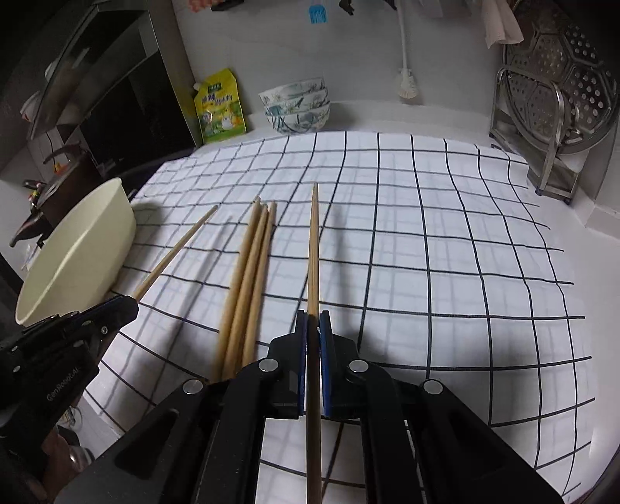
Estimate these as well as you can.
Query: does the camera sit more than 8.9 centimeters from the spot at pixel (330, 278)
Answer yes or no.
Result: yes
